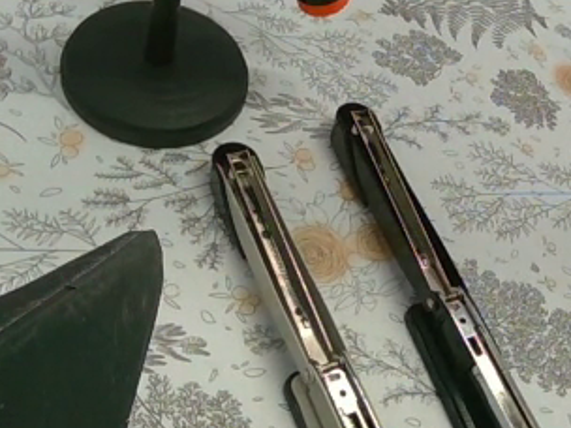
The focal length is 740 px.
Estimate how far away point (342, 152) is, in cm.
46.9
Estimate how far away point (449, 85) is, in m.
0.554
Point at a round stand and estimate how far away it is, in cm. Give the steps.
Pixel: (179, 104)
Opposite edges: (63, 57), (245, 94)
Size in pixels = √((245 - 63)² + (94 - 57)²) = 186 px
Physical size ≈ 11.0 cm
Depth = focal length · physical size / size in pixels = 740 · 11.0 / 186 = 43.8 cm
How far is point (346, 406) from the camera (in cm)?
35.4
